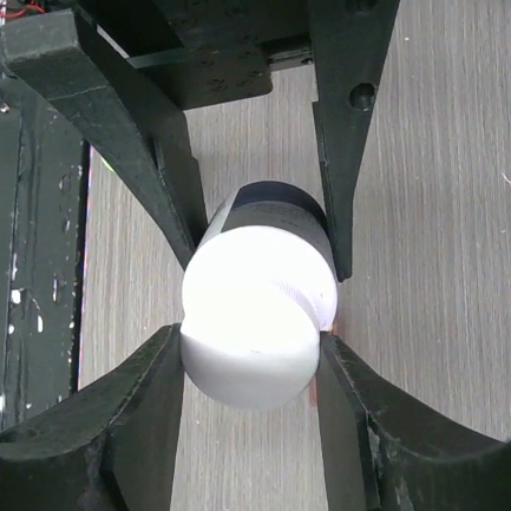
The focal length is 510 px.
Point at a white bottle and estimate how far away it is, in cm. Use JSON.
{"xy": [261, 270], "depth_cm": 14.3}
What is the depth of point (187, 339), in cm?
14.0
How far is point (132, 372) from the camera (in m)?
0.108
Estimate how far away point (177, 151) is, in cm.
19.2
